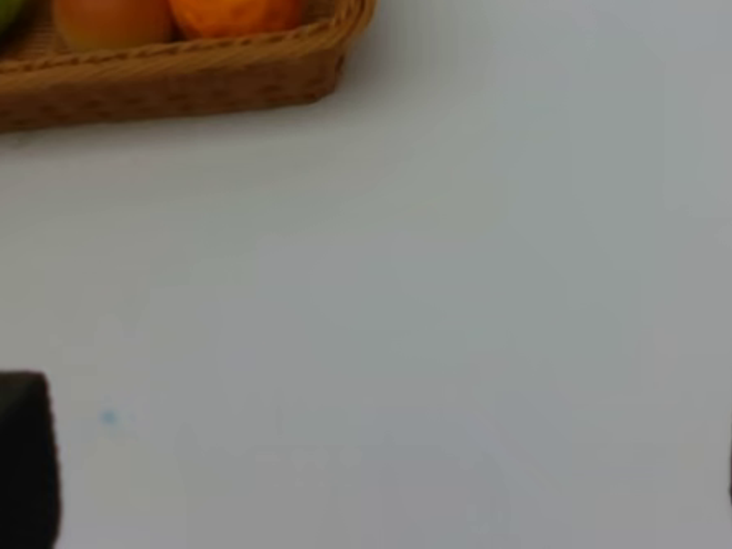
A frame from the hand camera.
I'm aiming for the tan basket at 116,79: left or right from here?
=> left
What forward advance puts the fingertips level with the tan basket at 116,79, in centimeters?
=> 38 cm
